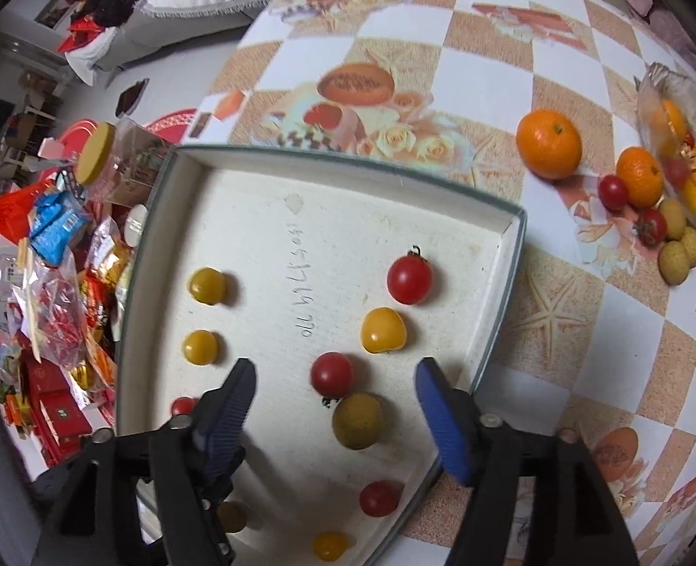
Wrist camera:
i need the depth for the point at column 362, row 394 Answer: 13.2 cm.
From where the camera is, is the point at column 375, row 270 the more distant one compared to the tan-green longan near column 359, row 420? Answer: Yes.
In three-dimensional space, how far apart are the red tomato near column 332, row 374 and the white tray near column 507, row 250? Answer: 9.7 cm.
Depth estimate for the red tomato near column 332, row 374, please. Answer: 12.9 cm.
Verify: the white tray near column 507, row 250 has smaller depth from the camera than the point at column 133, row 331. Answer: Yes.
